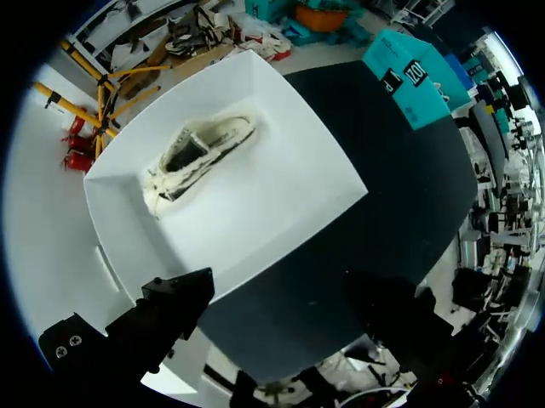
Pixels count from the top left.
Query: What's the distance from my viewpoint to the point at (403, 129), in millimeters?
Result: 390
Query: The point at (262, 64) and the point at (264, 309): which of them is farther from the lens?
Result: point at (264, 309)
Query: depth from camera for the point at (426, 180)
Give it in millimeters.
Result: 397
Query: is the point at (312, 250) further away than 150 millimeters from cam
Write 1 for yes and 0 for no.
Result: 1
